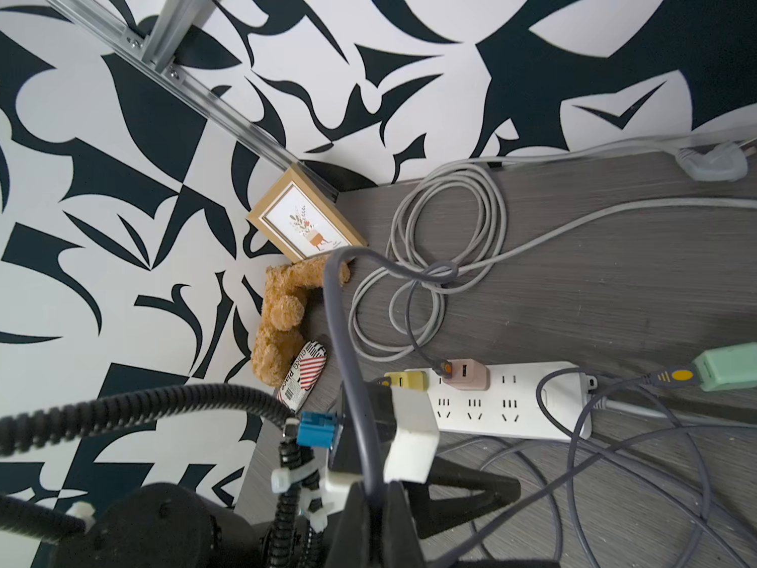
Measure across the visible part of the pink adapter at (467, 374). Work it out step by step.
Actual span ≈ 5.2 cm
Edges: (444, 374), (489, 374)
Apparent span = 489 − 444 = 45 px
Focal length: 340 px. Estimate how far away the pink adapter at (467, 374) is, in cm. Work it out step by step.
Depth = focal length × actual span / apparent span = 340 × 5.2 / 45 = 39.3 cm
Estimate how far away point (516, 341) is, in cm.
42.0
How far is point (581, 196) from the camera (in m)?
0.419
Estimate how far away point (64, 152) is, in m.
0.513
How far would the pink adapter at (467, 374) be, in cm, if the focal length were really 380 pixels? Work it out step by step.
Depth = focal length × actual span / apparent span = 380 × 5.2 / 45 = 43.9 cm
